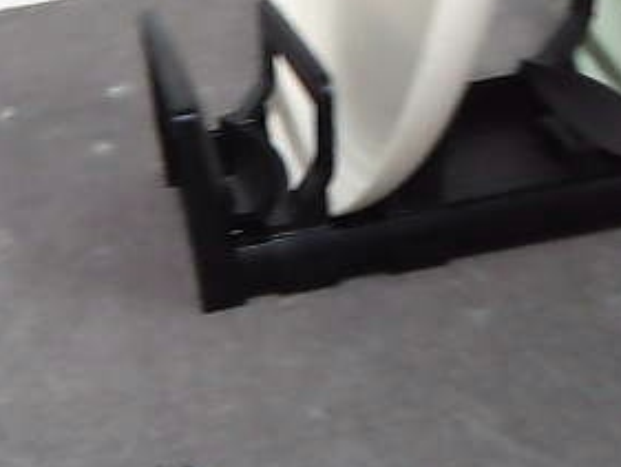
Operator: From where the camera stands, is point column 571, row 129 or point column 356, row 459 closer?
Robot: point column 356, row 459
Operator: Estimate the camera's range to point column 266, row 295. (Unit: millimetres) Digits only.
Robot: 374
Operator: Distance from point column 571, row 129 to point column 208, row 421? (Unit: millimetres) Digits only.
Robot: 209
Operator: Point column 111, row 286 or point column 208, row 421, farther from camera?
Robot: point column 111, row 286
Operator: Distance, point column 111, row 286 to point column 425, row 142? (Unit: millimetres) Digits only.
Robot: 137
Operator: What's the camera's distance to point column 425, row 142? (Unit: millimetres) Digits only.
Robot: 326
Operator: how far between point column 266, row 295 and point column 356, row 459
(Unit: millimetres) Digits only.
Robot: 92
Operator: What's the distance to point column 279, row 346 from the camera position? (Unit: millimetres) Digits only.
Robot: 347
